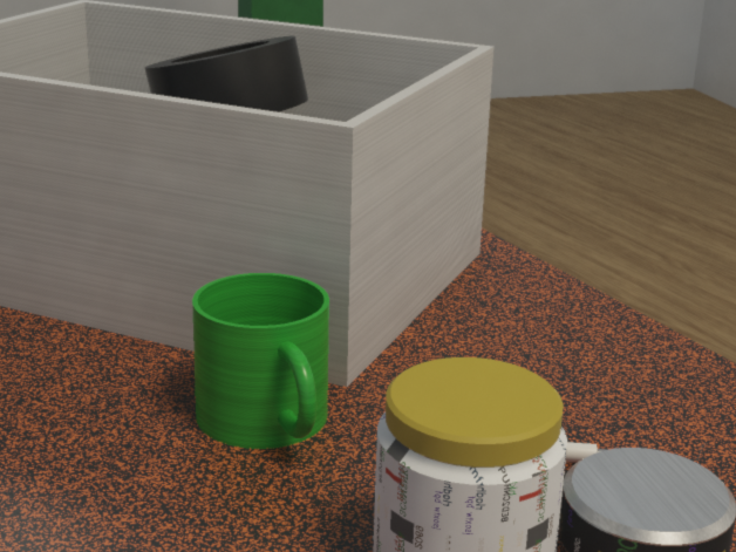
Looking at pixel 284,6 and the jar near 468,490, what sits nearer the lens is the jar near 468,490.
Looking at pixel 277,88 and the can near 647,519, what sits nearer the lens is the can near 647,519.
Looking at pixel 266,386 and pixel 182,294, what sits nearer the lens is pixel 266,386.
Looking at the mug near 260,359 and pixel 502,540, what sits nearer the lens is pixel 502,540.
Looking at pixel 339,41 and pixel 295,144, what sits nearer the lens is pixel 295,144.
